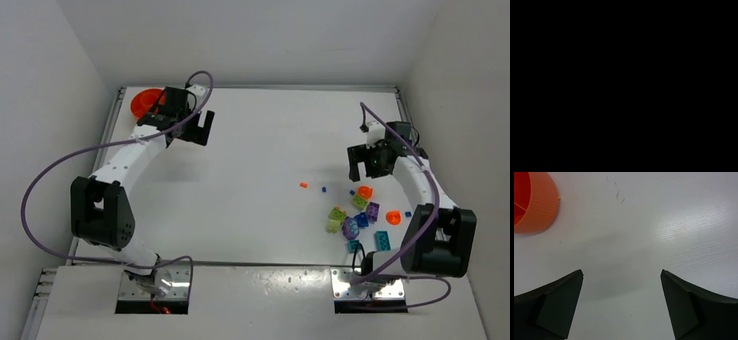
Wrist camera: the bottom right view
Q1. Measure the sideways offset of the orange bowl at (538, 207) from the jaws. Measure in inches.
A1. 6 inches left to line up with the orange bowl at (538, 207).

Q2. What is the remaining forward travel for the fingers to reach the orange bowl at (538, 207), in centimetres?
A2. 13 centimetres or so.

